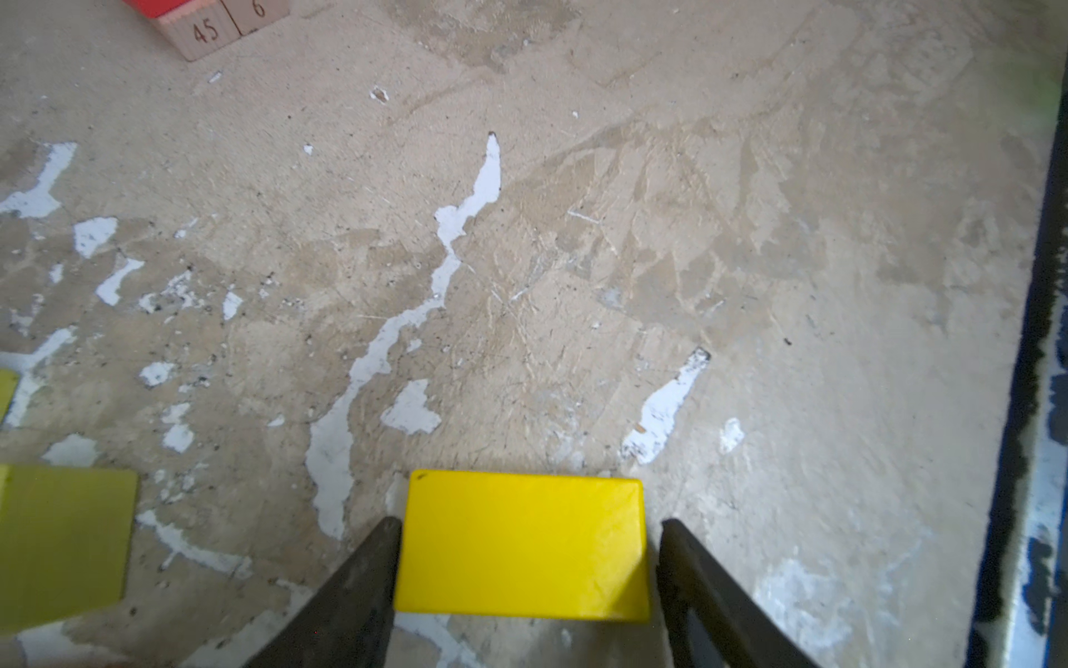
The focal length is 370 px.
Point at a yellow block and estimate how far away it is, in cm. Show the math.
Location: (517, 546)
Edge pixels: (402, 540), (645, 550)
Span in the image = sqrt((645 - 402)^2 + (550 - 540)^2) = 243 px
True span ≈ 5.7 cm
Distance = focal length * true span / span in the image = 370 * 5.7 / 243 = 8.7 cm
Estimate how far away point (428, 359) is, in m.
0.119
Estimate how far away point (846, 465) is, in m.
0.113
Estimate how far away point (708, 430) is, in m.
0.115
